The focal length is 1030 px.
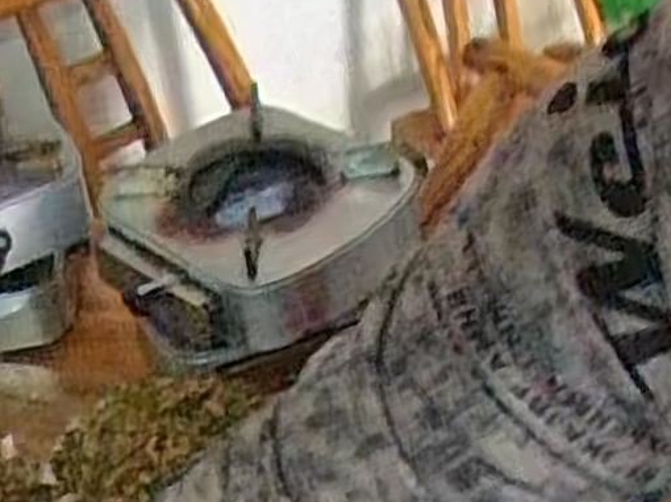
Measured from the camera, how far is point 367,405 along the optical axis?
268 millimetres

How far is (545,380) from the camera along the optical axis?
0.237 m

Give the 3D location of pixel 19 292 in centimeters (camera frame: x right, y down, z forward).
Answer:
(-24.1, 3.2, 77.4)

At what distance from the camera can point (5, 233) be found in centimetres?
72.4

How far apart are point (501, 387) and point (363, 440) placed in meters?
0.045

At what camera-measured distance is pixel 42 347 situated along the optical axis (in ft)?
2.700

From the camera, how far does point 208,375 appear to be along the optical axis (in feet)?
2.167

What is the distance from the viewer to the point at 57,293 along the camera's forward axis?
79.8 centimetres

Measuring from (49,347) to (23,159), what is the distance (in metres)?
0.163

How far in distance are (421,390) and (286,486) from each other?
5.5 centimetres

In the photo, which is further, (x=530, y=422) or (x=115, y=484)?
(x=115, y=484)

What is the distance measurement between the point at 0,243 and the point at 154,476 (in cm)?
23.7

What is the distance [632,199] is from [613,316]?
0.025 meters

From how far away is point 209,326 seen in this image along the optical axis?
689 millimetres

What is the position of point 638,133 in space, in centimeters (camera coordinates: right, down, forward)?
(6.3, -2.5, 21.8)

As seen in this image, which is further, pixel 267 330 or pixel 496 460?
pixel 267 330

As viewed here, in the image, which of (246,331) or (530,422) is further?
(246,331)

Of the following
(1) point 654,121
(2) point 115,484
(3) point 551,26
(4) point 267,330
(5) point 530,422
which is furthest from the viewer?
(3) point 551,26

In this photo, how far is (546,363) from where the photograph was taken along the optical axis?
23.6 centimetres

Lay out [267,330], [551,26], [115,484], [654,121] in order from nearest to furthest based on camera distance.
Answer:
[654,121]
[115,484]
[267,330]
[551,26]

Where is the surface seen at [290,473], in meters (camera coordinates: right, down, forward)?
(-0.013, 0.061, 0.286)

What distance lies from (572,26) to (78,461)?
163.0 centimetres

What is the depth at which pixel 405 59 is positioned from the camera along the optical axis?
6.006 feet
